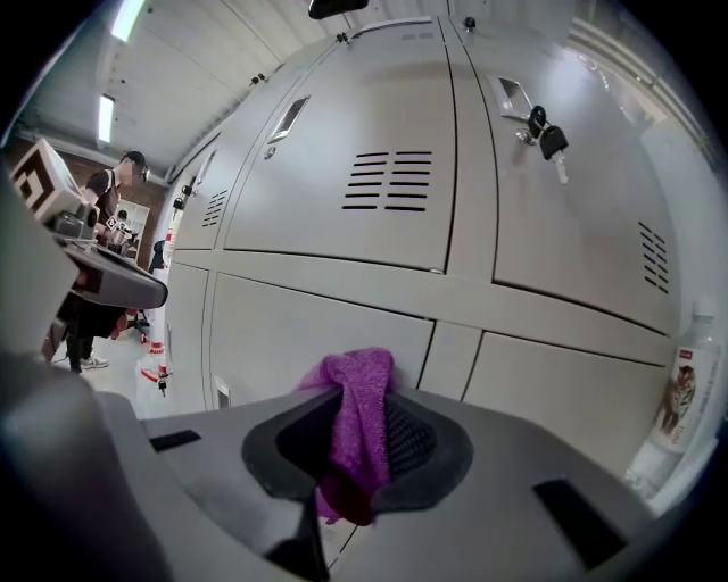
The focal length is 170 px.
pixel (216, 238) further than 12 cm from cam
yes

Please report the distance between the lens and pixel (327, 279). Tell me briefly.
Somewhere near 12.9 cm.

Let me know the depth of the cloth @ (357, 432). Tell me briefly.
About 7.4 cm from the camera.

Estimate the camera's range to pixel (411, 322). Tell me briefly.
10.7 cm, roughly.

Which has the larger distance to the camera, pixel (422, 171) or pixel (302, 231)? Answer in a sentence.
That would be pixel (302, 231).

